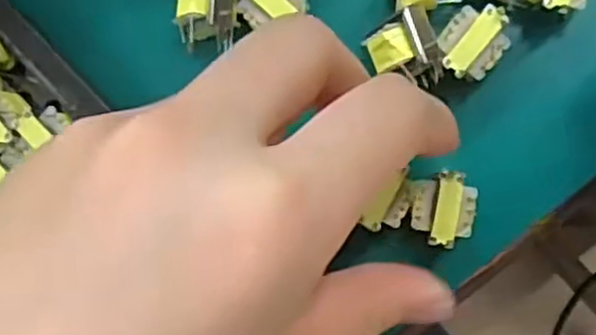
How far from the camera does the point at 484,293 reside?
0.940m

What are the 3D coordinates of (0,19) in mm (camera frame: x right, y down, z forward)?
(-87, -43, 219)

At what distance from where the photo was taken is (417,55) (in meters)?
0.198

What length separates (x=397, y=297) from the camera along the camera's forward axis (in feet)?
0.572

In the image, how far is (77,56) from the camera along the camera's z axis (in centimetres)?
22.0

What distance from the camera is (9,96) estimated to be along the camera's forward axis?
8.56 inches

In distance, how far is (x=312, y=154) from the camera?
0.132 metres

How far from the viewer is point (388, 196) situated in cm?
19.8

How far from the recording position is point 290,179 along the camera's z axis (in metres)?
0.128

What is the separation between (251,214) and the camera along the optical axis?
0.405 feet
